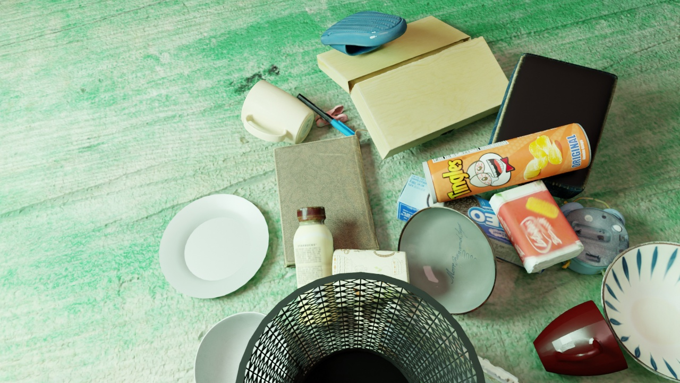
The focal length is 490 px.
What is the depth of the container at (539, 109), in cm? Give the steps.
Edge pixels: (595, 68), (555, 196)
Actual span ≈ 20.3 cm
Apparent span = √((595 − 555)² + (196 − 68)²) = 134 px
Depth = focal length × actual span / apparent span = 490 × 20.3 / 134 = 74.2 cm
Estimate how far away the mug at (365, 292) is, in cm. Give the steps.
Edge pixels: (332, 274), (408, 274)
Actual span ≈ 10.5 cm
Apparent span = 408 − 332 = 76 px
Depth = focal length × actual span / apparent span = 490 × 10.5 / 76 = 67.7 cm
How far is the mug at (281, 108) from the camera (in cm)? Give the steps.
Edge pixels: (244, 100), (307, 134)
Actual span ≈ 12.1 cm
Apparent span = √((307 − 244)² + (134 − 100)²) = 72 px
Depth = focal length × actual span / apparent span = 490 × 12.1 / 72 = 82.3 cm
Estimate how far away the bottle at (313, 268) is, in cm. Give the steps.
Edge pixels: (311, 207), (317, 323)
Actual span ≈ 16.3 cm
Apparent span = √((317 − 311)² + (323 − 207)²) = 116 px
Depth = focal length × actual span / apparent span = 490 × 16.3 / 116 = 68.9 cm
